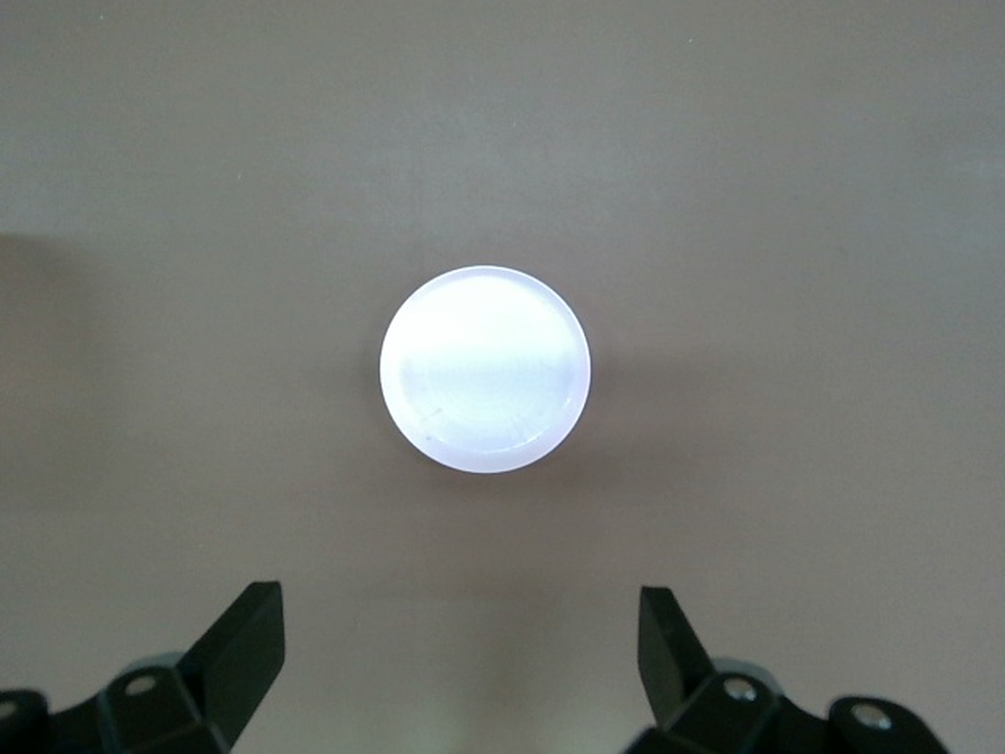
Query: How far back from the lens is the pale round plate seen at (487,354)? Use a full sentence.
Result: The pale round plate seen at (487,354) lies at roughly 55.0 cm from the camera.
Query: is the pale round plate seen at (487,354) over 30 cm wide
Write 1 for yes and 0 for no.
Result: 0
